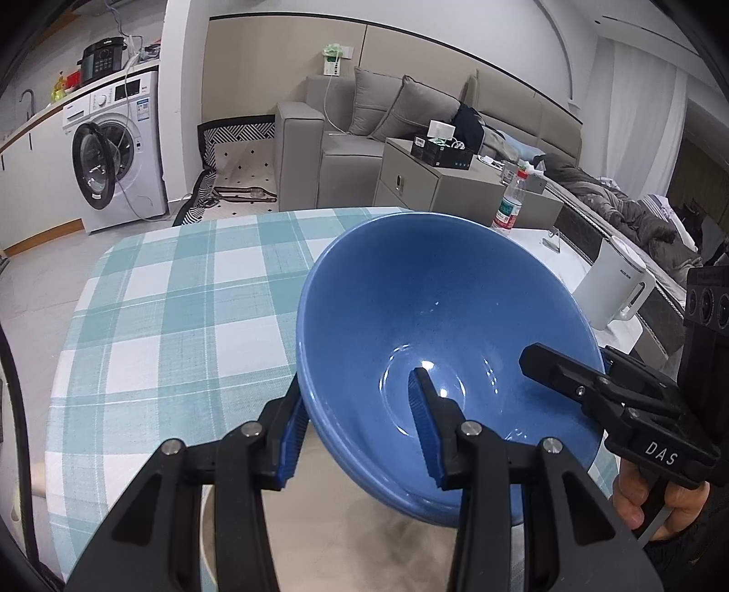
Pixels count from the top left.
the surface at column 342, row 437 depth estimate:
0.08 meters
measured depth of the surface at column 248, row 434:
0.07 meters
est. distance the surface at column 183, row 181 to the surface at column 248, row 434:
1.60 meters
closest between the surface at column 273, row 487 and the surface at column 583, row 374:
the surface at column 273, row 487
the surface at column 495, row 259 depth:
0.17 meters
